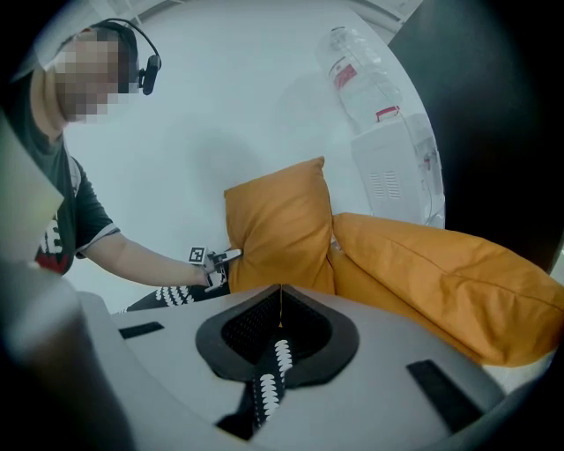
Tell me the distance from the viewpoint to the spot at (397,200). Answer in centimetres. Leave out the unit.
44.0

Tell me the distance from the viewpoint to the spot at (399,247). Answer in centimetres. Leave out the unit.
19.0

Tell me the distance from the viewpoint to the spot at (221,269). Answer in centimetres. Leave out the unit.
43.8

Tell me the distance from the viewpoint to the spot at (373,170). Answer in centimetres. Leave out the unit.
48.0

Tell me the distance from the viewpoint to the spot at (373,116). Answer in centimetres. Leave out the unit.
36.9

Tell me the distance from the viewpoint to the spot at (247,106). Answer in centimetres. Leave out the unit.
46.0

